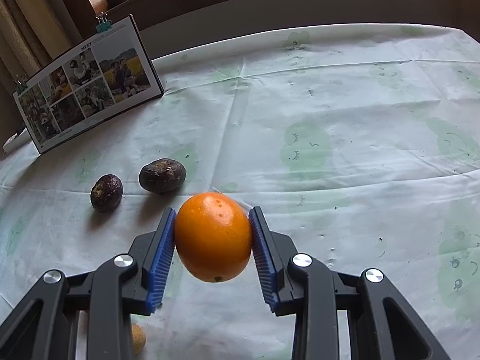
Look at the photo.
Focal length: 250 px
Question: Please check if the large orange's width goes beyond 20 millimeters. Write 1 for yes and 0 for no.
Answer: 1

Question: the depth at the small brown fruit at (x=107, y=190) in mm? Digits only.
Answer: 218

Question: how far away is the large orange at (x=213, y=241) from the small brown fruit at (x=107, y=190)
Give it in mm. Digits only.
Answer: 159

